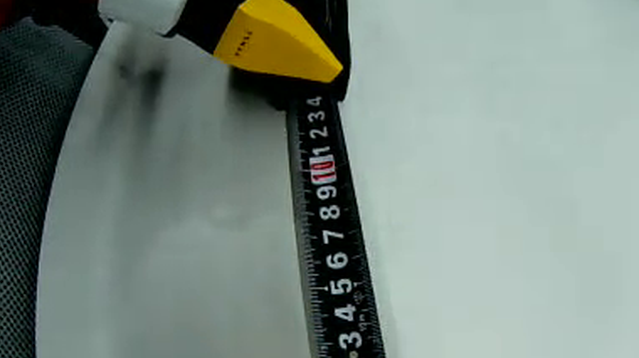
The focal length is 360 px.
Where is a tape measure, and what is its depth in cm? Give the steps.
Pixel: (337, 286)
Opposite edges: (301, 267), (366, 256)
Size in pixels = √((366 − 301)² + (267 − 256)²) = 66 px
True size ≈ 2.4 cm
Distance from the camera = focal length × true size / size in pixels = 360 × 2.4 / 66 = 13.1 cm
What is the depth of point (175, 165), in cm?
16.6
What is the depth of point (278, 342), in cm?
13.6
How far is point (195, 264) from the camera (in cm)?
14.7
